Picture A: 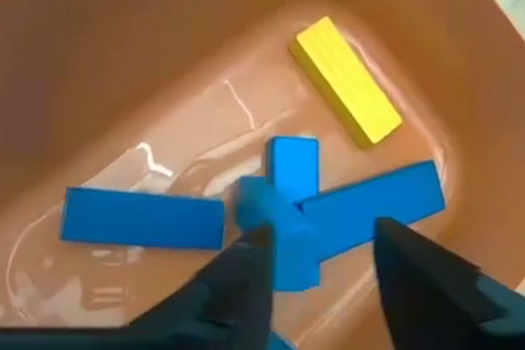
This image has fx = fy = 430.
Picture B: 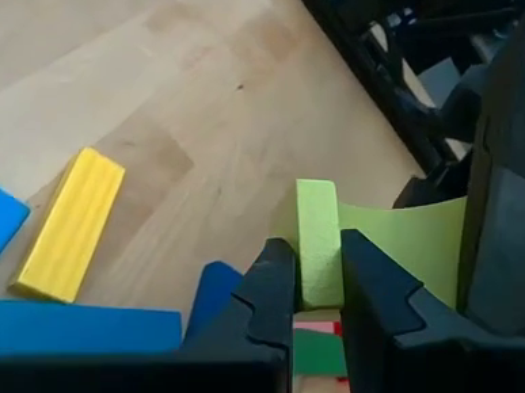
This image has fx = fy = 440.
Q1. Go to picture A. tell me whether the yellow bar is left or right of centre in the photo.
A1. right

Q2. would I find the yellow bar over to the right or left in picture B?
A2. left

